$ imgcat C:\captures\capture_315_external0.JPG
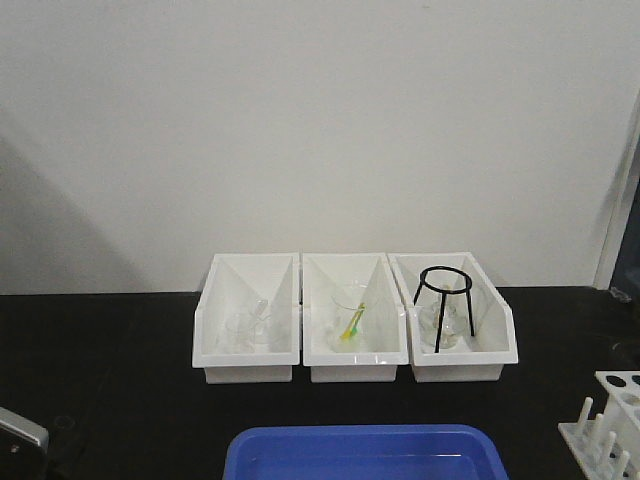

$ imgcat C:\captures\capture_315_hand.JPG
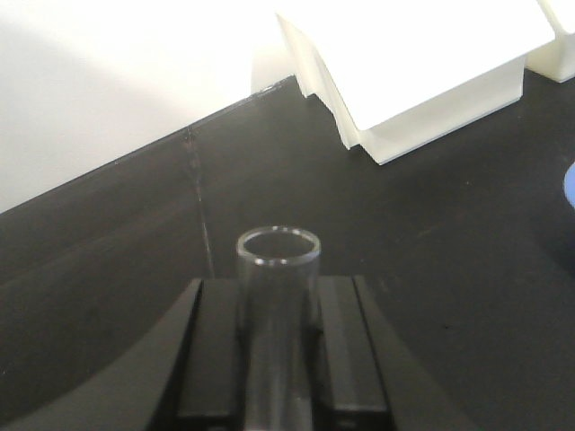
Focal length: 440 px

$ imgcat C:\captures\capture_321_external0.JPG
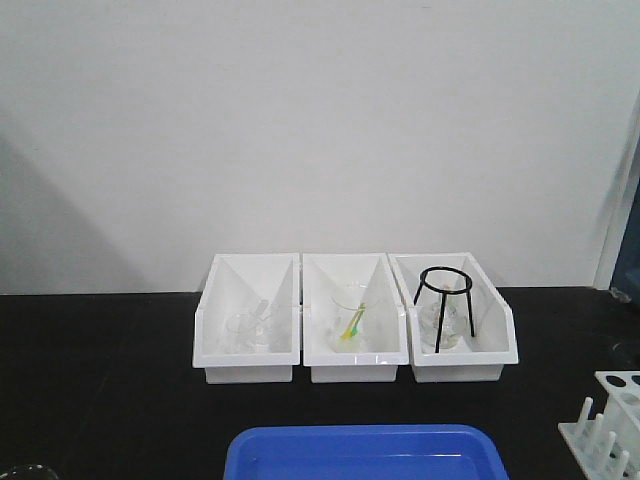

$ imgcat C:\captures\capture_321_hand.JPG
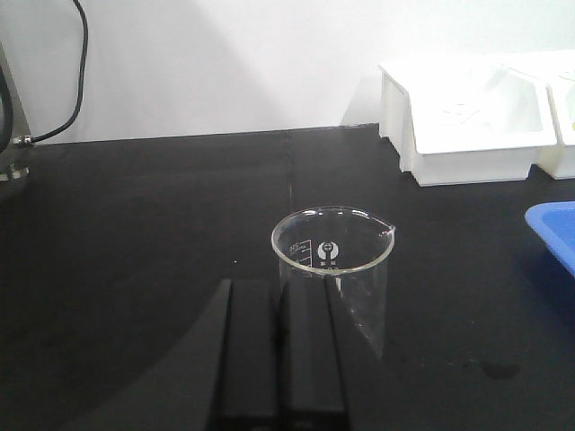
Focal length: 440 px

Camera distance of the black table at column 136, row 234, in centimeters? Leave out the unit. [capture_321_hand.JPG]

49.4

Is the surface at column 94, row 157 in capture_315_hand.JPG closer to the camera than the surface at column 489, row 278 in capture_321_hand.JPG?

no

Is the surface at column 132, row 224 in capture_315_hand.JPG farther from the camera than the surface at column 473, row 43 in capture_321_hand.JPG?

no

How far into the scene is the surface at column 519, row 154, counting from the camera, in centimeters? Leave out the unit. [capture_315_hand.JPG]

32.7

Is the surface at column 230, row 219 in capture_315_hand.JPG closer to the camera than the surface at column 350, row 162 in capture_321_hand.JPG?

yes

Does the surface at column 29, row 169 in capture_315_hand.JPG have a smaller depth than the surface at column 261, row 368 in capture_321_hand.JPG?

no

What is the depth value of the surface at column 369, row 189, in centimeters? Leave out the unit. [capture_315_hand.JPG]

36.2

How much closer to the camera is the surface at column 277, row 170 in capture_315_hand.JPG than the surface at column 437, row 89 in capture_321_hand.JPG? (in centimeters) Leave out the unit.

25.9

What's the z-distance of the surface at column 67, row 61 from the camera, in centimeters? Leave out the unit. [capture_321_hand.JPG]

73.8

